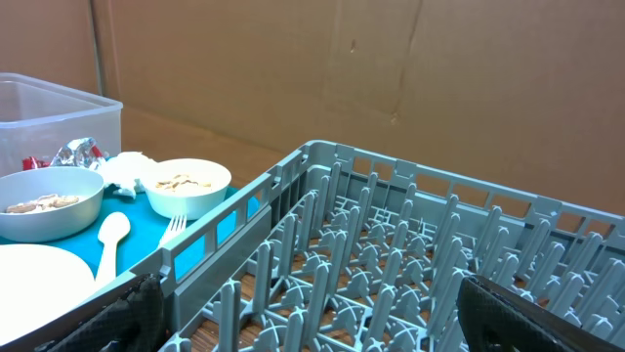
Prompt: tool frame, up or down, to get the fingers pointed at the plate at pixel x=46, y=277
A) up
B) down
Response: B

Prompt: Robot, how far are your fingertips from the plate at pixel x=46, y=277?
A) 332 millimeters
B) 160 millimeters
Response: A

